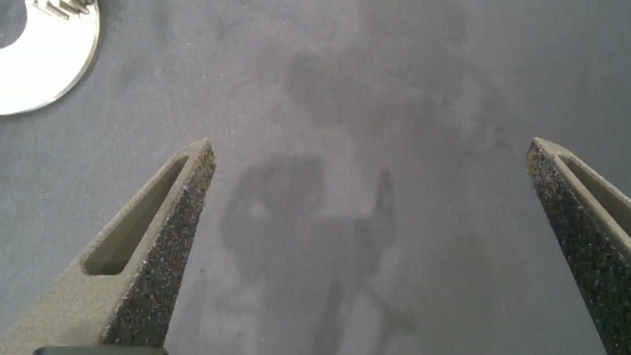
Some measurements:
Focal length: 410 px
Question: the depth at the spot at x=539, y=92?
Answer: Roughly 32.0 cm

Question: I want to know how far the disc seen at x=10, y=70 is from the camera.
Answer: Roughly 29.1 cm

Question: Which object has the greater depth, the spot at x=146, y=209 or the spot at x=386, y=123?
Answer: The spot at x=386, y=123

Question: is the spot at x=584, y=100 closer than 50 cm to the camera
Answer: Yes

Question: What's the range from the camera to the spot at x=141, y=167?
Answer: Roughly 30.7 cm

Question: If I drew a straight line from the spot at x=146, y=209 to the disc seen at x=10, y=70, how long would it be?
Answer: Roughly 27.3 cm

